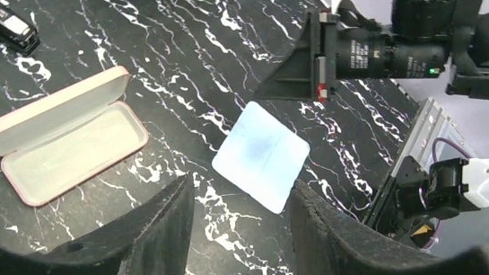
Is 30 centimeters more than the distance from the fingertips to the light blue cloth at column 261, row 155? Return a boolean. false
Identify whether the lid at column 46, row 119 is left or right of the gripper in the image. left
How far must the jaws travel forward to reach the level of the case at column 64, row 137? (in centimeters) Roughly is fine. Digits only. 20
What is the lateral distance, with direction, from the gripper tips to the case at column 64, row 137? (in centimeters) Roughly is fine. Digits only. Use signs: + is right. -22
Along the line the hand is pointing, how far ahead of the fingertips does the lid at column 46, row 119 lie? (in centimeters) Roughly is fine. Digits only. 18
